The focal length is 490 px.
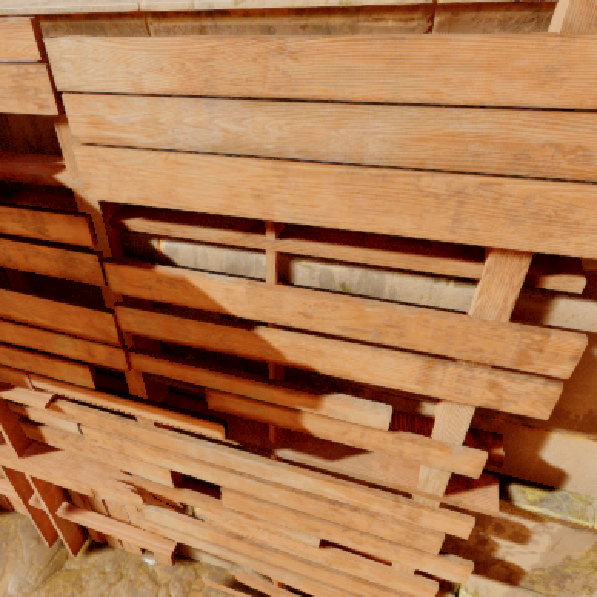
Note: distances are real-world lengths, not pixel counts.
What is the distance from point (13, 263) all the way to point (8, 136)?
629 millimetres

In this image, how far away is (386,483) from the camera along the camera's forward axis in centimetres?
262

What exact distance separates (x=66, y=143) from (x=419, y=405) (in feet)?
6.78

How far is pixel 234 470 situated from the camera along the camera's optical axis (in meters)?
2.95

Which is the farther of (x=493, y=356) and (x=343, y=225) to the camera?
(x=493, y=356)

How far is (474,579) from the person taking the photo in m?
3.15

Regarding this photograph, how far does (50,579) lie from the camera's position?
427cm

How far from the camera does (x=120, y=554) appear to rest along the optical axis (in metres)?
4.45

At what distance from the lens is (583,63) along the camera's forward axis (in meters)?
1.40

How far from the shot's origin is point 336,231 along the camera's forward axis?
2087 millimetres

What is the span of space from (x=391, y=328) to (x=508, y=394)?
522 mm

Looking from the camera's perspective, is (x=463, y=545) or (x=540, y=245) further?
(x=463, y=545)

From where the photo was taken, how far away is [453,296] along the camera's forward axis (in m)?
2.01

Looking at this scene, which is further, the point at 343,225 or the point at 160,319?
the point at 160,319

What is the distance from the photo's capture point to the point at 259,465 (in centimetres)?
280

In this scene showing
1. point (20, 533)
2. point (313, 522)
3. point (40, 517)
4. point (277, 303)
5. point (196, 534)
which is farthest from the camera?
point (20, 533)

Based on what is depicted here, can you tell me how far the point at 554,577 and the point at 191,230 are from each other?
2865 millimetres

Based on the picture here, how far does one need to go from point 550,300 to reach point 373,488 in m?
1.37

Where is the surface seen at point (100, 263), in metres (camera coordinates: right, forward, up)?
(-0.95, 2.25, 0.16)

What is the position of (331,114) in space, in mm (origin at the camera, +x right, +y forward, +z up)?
(89, 1614, 564)

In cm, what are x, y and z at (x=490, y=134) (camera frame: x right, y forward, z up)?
(53, 154, 46)

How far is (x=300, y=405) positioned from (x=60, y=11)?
6.38 feet

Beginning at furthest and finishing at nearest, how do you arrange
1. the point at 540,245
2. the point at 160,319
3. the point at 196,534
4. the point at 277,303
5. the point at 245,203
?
the point at 196,534 → the point at 160,319 → the point at 277,303 → the point at 245,203 → the point at 540,245
